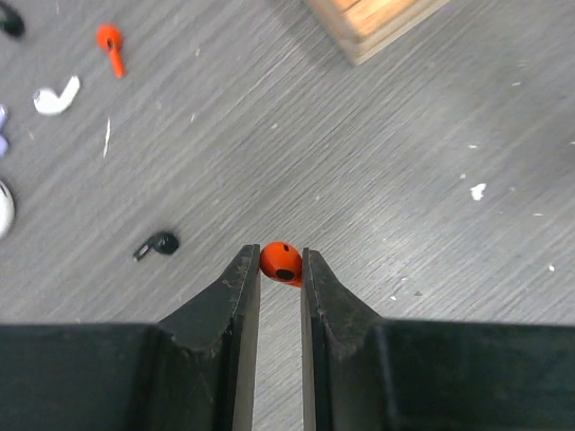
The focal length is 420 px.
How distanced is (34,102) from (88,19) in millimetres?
68

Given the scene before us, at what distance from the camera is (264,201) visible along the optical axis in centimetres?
26.5

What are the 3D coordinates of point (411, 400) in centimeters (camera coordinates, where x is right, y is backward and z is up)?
(1.0, -3.2, -1.4)

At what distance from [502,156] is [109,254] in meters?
0.26

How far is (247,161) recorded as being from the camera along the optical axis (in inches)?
10.42

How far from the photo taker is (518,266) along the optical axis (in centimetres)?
25.0

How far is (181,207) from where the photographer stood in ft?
0.89

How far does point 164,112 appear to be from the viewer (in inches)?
10.60

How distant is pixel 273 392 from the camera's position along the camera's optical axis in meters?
0.27

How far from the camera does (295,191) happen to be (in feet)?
0.86

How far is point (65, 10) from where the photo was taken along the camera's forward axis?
27.4 cm

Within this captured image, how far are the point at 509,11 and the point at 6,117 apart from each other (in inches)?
13.12

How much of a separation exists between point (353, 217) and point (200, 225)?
9.9cm

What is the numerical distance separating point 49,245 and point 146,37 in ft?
0.51

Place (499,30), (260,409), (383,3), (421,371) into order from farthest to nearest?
(260,409)
(499,30)
(383,3)
(421,371)

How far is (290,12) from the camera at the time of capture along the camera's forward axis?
25.8 cm

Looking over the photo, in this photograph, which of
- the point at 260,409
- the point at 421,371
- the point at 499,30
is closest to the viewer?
the point at 421,371

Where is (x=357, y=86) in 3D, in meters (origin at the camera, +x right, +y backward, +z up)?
(0.043, -0.255, 0.080)

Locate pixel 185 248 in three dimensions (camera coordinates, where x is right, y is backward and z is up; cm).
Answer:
(-6.7, -27.1, -2.2)

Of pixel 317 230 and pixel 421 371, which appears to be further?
pixel 317 230

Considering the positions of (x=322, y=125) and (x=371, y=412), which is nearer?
(x=371, y=412)

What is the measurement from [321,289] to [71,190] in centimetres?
23.8
